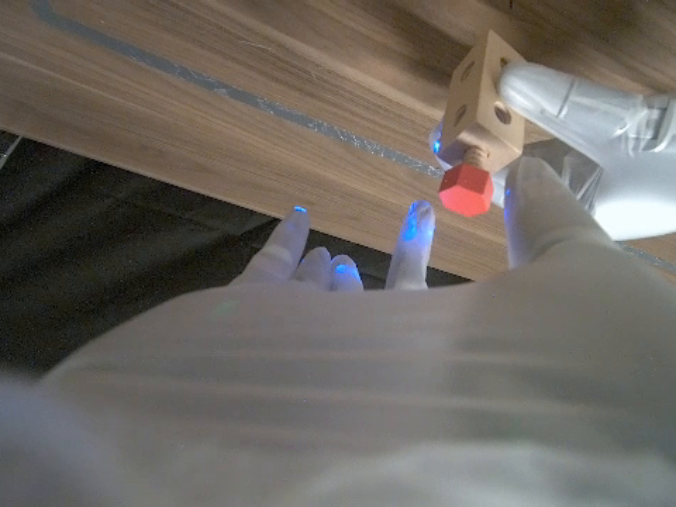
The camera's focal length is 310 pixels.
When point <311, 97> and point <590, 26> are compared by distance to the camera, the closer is point <590, 26>.
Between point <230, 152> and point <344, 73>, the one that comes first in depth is point <344, 73>.
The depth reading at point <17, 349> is 47.9 cm.
